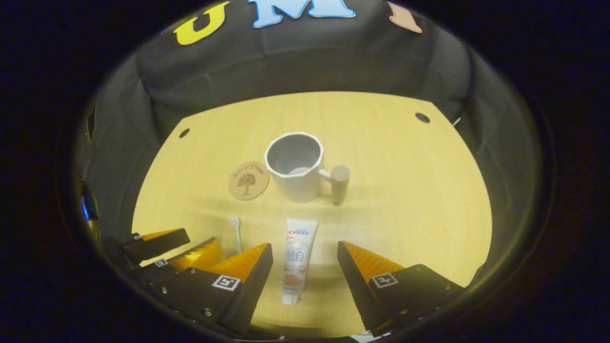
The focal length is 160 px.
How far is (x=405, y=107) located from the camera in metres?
0.370

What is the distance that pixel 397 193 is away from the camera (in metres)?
0.225

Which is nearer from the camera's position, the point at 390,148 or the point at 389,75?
the point at 390,148

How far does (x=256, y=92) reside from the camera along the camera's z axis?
569 millimetres

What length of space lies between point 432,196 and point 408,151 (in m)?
0.121

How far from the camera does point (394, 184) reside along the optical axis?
0.234 metres

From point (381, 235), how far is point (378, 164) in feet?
0.475

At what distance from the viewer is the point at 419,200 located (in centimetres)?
21.1

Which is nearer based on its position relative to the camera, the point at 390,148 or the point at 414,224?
the point at 414,224

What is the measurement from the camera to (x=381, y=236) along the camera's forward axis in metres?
0.190

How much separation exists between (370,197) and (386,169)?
75 mm

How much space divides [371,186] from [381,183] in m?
0.022

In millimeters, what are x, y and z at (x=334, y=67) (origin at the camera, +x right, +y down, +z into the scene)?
(115, -492, 463)

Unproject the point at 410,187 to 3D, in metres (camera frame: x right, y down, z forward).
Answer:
(0.187, 0.024, 0.227)

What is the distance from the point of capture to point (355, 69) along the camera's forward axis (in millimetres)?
457

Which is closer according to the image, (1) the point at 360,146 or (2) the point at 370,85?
(1) the point at 360,146

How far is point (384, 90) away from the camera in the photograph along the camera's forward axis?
1.708 ft

